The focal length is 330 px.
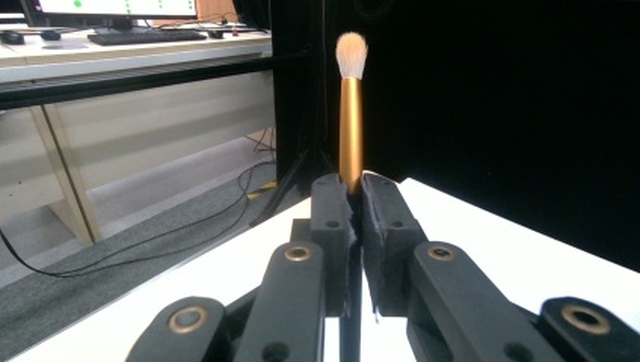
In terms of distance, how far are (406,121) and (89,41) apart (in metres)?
1.180

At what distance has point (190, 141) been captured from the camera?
148.8cm

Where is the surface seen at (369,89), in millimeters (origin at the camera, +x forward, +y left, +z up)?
(1283, -196, 357)

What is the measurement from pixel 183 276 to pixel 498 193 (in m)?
1.001

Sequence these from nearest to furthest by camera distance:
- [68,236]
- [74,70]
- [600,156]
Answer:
[600,156], [74,70], [68,236]

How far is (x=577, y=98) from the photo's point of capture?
0.849 metres

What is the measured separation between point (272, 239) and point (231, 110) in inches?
49.78

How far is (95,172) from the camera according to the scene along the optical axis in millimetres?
1218

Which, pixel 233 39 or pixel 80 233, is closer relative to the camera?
pixel 80 233

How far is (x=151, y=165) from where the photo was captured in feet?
4.536

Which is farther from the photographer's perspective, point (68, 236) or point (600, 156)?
point (68, 236)

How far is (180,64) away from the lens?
4.011 feet

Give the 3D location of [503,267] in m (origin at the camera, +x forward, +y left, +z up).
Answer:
(0.429, -0.244, -0.116)

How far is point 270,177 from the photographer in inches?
74.91

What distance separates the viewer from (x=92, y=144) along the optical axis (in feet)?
3.857

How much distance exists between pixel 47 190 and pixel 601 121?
5.550ft

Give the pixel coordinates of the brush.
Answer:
(349, 119)

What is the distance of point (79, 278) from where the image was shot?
118.0 centimetres
